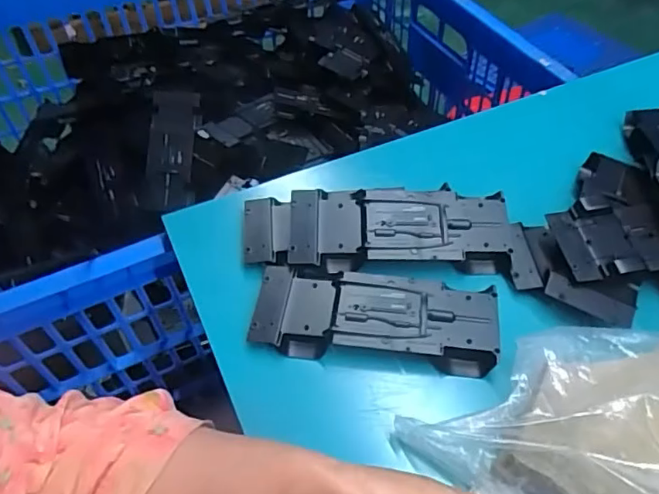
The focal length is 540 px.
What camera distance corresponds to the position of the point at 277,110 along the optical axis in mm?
893

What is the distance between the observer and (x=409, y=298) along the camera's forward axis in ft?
1.437

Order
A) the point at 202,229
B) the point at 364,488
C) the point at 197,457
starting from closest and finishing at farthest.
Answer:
the point at 364,488 → the point at 197,457 → the point at 202,229

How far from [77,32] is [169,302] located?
21.75 inches

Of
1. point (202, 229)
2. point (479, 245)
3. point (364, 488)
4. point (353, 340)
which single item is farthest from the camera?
point (202, 229)

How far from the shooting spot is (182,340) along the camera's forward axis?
669mm

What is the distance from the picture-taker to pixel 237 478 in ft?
0.967

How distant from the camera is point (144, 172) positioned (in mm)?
863

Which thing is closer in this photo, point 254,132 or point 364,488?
point 364,488

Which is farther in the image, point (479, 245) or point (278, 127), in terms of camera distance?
point (278, 127)

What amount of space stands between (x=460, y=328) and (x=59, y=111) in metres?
0.782

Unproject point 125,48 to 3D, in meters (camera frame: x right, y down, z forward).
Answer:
(-0.339, -0.335, 0.934)

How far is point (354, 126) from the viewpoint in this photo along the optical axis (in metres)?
0.885

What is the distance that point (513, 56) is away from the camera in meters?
0.759

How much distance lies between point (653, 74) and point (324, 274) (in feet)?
1.801

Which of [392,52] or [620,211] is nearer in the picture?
[620,211]

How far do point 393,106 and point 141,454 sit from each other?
2.512 ft

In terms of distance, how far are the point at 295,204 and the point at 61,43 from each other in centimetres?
65.6

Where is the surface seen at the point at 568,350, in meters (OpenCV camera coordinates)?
(0.178, 0.077, 0.389)

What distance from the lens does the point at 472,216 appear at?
47.6 centimetres

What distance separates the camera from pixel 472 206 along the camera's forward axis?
0.482 metres

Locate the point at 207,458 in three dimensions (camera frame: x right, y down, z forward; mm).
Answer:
(-66, 116, 308)

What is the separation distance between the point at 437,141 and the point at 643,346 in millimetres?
314
